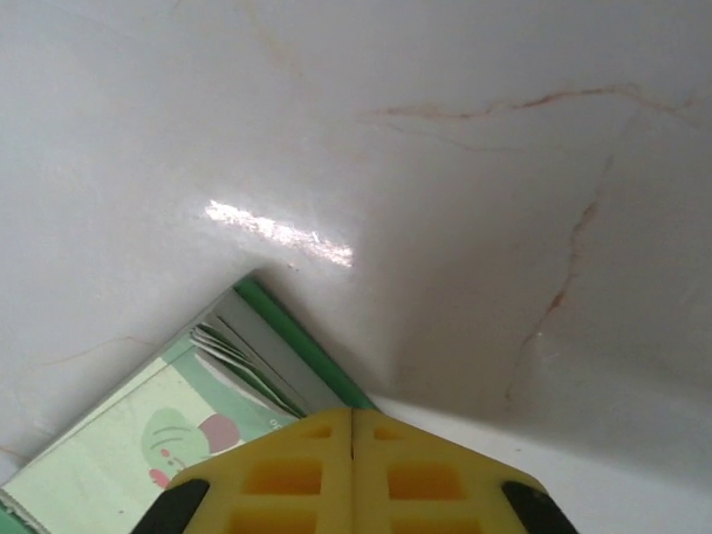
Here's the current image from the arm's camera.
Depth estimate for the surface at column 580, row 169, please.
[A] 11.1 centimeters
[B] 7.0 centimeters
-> [B]
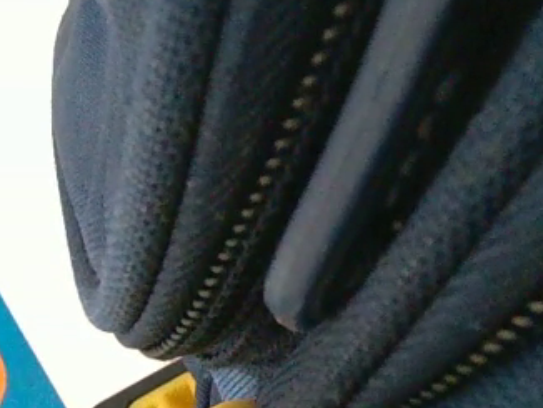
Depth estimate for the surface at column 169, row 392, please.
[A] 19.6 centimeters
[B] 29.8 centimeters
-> [A]
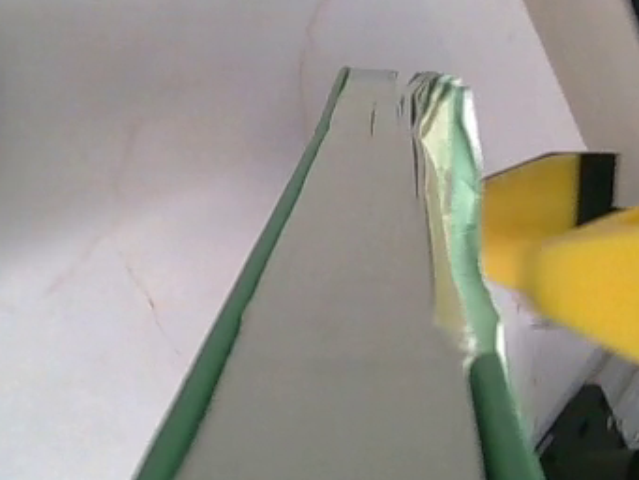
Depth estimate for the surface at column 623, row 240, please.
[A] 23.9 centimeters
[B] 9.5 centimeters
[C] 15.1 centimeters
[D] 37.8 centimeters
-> [C]
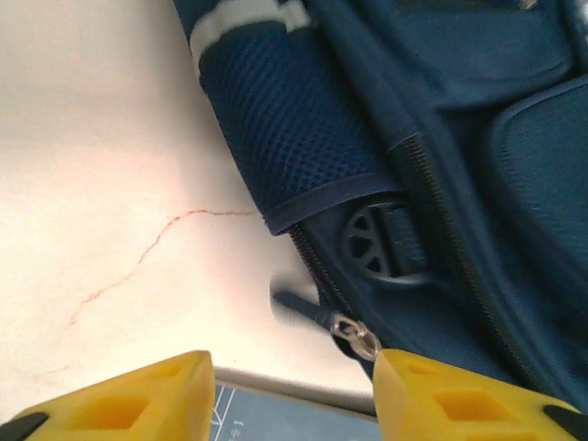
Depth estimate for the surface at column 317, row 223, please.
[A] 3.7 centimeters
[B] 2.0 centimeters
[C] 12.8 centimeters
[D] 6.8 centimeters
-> [C]
